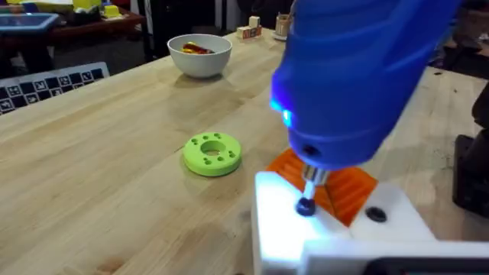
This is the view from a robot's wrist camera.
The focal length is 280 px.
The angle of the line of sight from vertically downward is 54°.
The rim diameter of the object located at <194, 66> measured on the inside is 14.2 cm.
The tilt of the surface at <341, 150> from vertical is 11°.
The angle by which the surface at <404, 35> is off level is 86°.
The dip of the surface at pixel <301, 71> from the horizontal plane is 76°.
